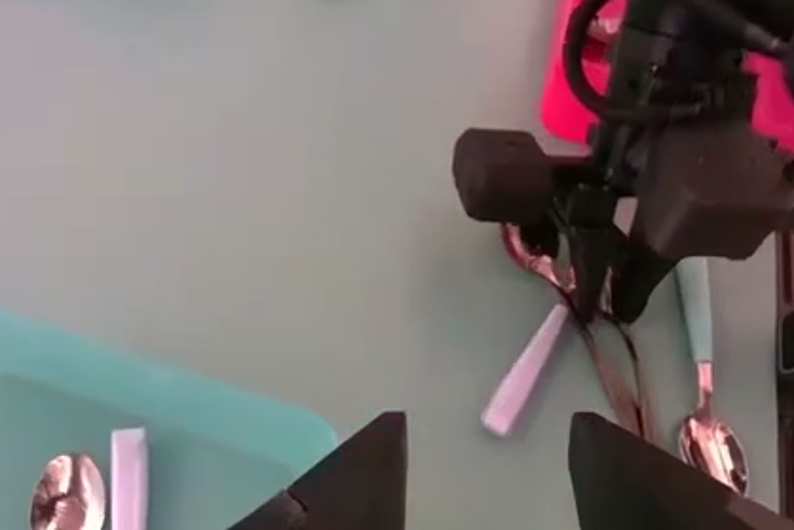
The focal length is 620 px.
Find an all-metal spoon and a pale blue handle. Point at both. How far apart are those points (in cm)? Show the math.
All-metal spoon: at (69, 494), depth ~ 26.3 cm
Pale blue handle: at (698, 318), depth ~ 36.3 cm
Difference in the image plane ~ 32.3 cm
Depth difference = 36.3 - 26.3 = 10.0 cm
Total distance = sqrt(difference in the image plane**2 + depth difference**2) = sqrt(32.3**2 + 10.0**2) = 33.8 cm
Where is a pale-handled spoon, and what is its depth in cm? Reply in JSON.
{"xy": [709, 447], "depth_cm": 32.9}
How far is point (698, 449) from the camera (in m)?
0.33
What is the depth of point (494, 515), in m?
0.30
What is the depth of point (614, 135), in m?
0.28
